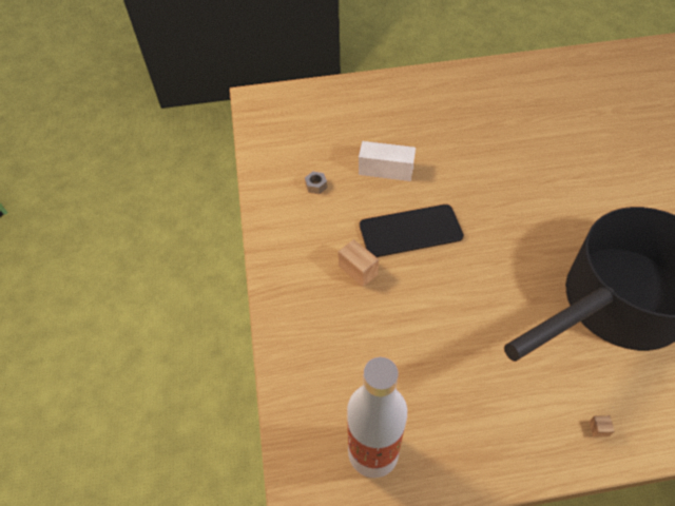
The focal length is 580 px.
**Question:** What depth does the camera see the phone at (410,230) at? Use a full sentence.
**Answer:** The distance between the camera and the phone at (410,230) comes out to 86.9 centimeters.

**Question:** How far is the block at (601,426) from me, looking through this camera? Use a full sentence.
**Answer:** The distance between the camera and the block at (601,426) comes out to 68.0 centimeters.

**Question:** How far off is the spot at (436,88) from whoever took this picture? Use a full sentence.
**Answer:** Seen from the camera, the spot at (436,88) lies at a depth of 107.1 centimeters.

**Question:** How far back from the lens is the spot at (398,413)? Use a full sentence.
**Answer:** The spot at (398,413) appears at a camera distance of 55.0 centimeters.

**Question:** Let me know whether the spot at (462,451) is farther from the camera than 120 centimeters. (Y/N)
**Answer:** N

**Question:** Could you estimate how far the spot at (385,255) is from the camera? Use a full sentence.
**Answer:** The estimated depth of the spot at (385,255) from the camera is 85.1 centimeters.

